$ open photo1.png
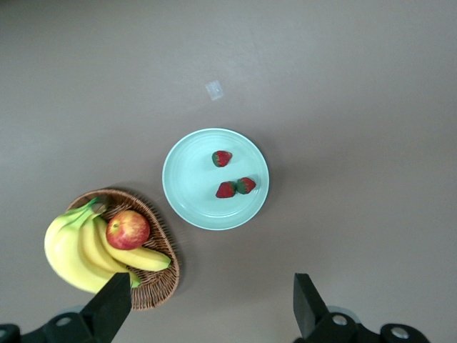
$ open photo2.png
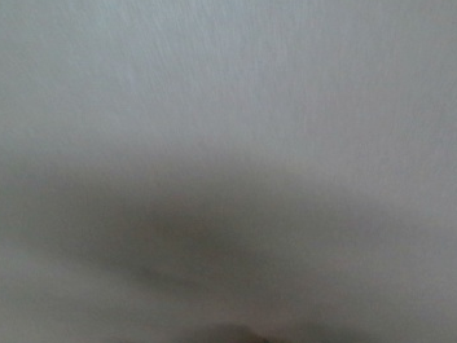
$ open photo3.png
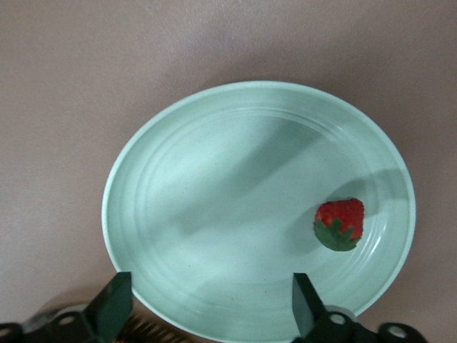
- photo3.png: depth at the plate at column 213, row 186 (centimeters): 18.8
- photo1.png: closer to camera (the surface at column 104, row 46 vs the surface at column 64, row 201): surface at column 104, row 46
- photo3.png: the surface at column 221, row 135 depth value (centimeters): 17.4
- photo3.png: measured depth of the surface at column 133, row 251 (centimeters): 19.9
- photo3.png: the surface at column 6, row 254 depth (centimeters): 22.8
